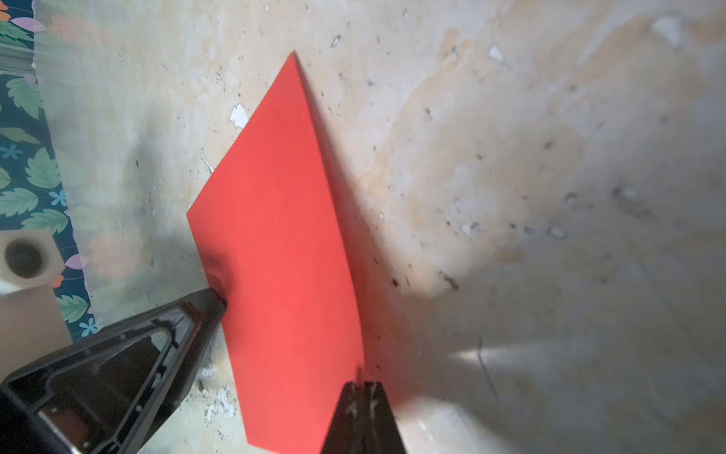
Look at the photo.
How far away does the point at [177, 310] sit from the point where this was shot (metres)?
Approx. 0.143 metres.
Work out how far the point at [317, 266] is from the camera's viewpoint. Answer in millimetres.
Approx. 123 millimetres.
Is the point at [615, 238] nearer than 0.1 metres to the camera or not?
Yes.
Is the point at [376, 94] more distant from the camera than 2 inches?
Yes.
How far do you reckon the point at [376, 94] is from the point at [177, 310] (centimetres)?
Approx. 13.3 centimetres.
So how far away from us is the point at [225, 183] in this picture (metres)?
Approx. 0.161 metres.
